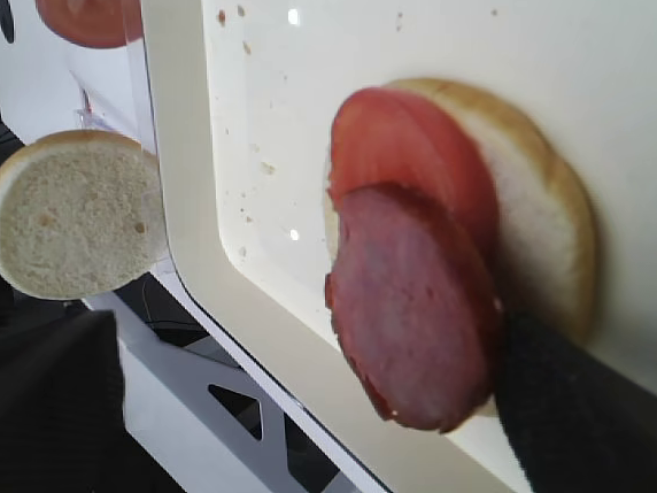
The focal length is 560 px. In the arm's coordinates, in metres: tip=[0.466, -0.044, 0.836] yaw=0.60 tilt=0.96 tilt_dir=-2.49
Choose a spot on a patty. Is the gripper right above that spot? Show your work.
Patty: at (416, 308)
Where the gripper would land: (393, 315)
Gap right in the picture ~ 0.006 m
Gap up in the picture ~ 0.005 m
Picture right, in the arm's axes = (cos(yaw), sin(yaw)) = (cos(0.60), sin(0.60)) = (0.825, 0.565)
Picture up, in the arm's axes = (-sin(yaw), cos(yaw)) = (-0.565, 0.825)
Move = gap right * picture right + gap up * picture up = 0.006 * (0.825, 0.565) + 0.005 * (-0.565, 0.825) = (0.002, 0.008) m
New position = tip + move = (0.466, -0.044) + (0.002, 0.008) = (0.468, -0.036) m
Distance to move = sqrt(0.002**2 + 0.008**2) = 0.008 m
Lined up (within 0.02 m)? 0.008 < 0.02, so yes
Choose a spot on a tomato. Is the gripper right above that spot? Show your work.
Tomato: at (400, 153)
Where the gripper would land: (393, 315)
Gap right in the picture ~ -0.014 m
Gap up in the picture ~ 0.034 m
Picture right, in the arm's axes = (cos(yaw), sin(yaw)) = (cos(0.60), sin(0.60)) = (0.825, 0.565)
Picture up, in the arm's axes = (-sin(yaw), cos(yaw)) = (-0.565, 0.825)
Move = gap right * picture right + gap up * picture up = -0.014 * (0.825, 0.565) + 0.034 * (-0.565, 0.825) = (-0.031, 0.020) m
New position = tip + move = (0.466, -0.044) + (-0.031, 0.020) = (0.435, -0.024) m
Distance to move = sqrt((-0.031)**2 + 0.020**2) = 0.037 m
Lined up (within 0.02 m)? 0.037 >= 0.02, so no
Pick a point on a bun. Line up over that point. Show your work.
Bun: at (543, 218)
Where the gripper would land: (393, 315)
Gap right in the picture ~ 0.019 m
Gap up in the picture ~ 0.026 m
Picture right, in the arm's axes = (cos(yaw), sin(yaw)) = (cos(0.60), sin(0.60)) = (0.825, 0.565)
Picture up, in the arm's axes = (-sin(yaw), cos(yaw)) = (-0.565, 0.825)
Move = gap right * picture right + gap up * picture up = 0.019 * (0.825, 0.565) + 0.026 * (-0.565, 0.825) = (0.001, 0.032) m
New position = tip + move = (0.466, -0.044) + (0.001, 0.032) = (0.467, -0.012) m
Distance to move = sqrt(0.001**2 + 0.032**2) = 0.032 m
Lined up before moving (within 0.02 m)? 0.032 >= 0.02, so no
